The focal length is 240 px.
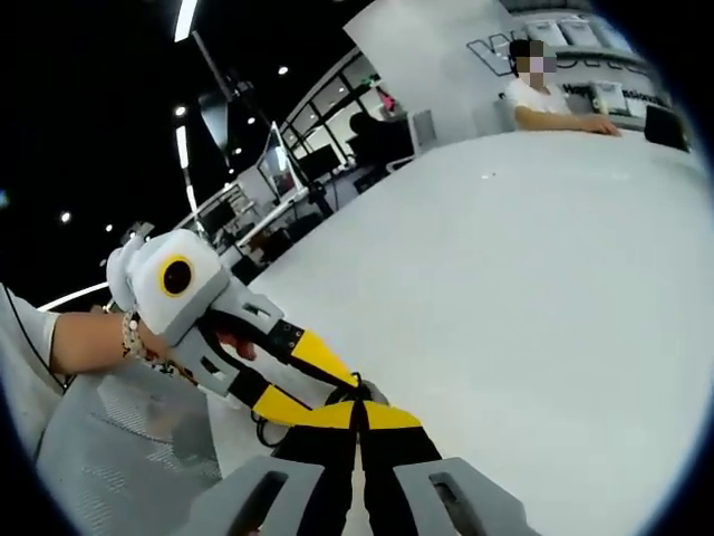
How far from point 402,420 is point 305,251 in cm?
48.9

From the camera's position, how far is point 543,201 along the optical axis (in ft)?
0.72

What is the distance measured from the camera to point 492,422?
0.10 meters

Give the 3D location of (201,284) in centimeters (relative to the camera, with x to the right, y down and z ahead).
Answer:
(-11.0, -0.1, 13.8)

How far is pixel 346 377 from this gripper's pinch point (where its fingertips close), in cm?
1.9

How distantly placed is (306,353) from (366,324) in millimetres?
88

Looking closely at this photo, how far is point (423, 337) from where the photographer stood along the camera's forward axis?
17.3 centimetres

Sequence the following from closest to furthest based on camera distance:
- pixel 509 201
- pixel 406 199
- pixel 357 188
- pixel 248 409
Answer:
pixel 248 409
pixel 509 201
pixel 406 199
pixel 357 188

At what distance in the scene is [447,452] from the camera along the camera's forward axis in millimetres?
97

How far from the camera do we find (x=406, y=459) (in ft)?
0.20

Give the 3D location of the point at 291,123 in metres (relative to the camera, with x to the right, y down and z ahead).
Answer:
(-1.242, -2.971, 3.440)

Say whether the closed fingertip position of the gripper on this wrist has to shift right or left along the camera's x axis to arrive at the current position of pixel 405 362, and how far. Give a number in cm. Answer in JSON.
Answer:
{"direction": "right", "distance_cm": 2.9}

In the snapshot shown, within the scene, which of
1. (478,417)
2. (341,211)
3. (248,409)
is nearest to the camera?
(478,417)

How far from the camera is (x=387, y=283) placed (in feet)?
0.85

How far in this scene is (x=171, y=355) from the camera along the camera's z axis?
129 mm

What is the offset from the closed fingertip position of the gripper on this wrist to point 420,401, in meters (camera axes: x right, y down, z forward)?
(0.034, 0.011, 0.008)

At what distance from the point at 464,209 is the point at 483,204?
1.18 inches

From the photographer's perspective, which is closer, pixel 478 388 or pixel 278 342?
pixel 478 388

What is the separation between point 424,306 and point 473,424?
113mm

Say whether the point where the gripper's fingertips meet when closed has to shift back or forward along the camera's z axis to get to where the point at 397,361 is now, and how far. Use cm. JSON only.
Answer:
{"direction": "forward", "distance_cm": 4.3}

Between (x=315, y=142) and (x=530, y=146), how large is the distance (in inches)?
160.37

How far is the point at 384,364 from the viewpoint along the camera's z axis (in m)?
0.17

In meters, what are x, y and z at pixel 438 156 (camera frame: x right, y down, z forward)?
(0.288, -0.469, 0.731)

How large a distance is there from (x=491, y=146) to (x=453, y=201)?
0.43m

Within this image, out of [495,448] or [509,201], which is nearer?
[495,448]

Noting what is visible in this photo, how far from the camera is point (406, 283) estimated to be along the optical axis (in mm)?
240

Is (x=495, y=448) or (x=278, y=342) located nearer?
(x=495, y=448)
